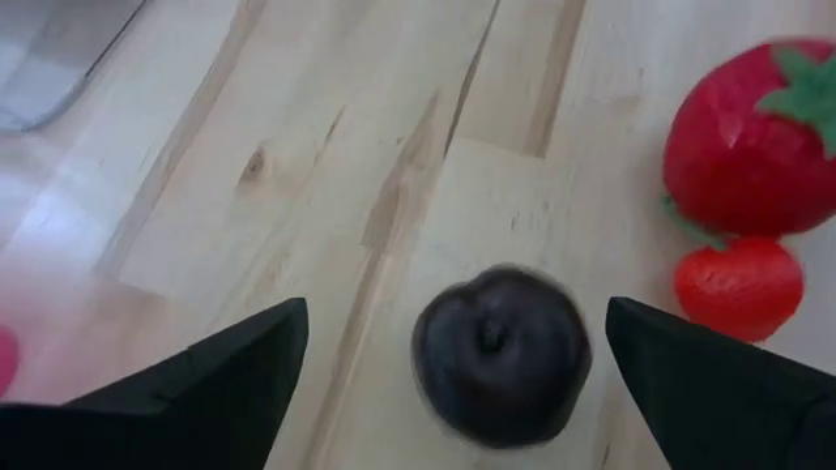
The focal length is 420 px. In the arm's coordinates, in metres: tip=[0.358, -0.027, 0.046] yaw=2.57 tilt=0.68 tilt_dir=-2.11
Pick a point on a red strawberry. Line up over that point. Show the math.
Red strawberry: at (750, 165)
Where the gripper would land: (457, 322)
Gap right in the picture ≈ 0.096 m
Gap up in the picture ≈ 0.050 m
Picture right, in the arm's axes = (cos(yaw), sin(yaw)) = (cos(2.57), sin(2.57)) = (-0.841, 0.541)
Picture up, in the arm's axes = (-sin(yaw), cos(yaw)) = (-0.541, -0.841)
Move = gap right × picture right + gap up × picture up = 0.096 × (-0.841, 0.541) + 0.050 × (-0.541, -0.841) = (-0.108, 0.010) m
Goal = tip + move = (0.358, -0.027) + (-0.108, 0.010) = (0.250, -0.017) m
Length of the move = √((-0.108)² + 0.010²) = 0.108 m
Lined up before the move (within 0.02 m)? 0.108 ≥ 0.02, so no
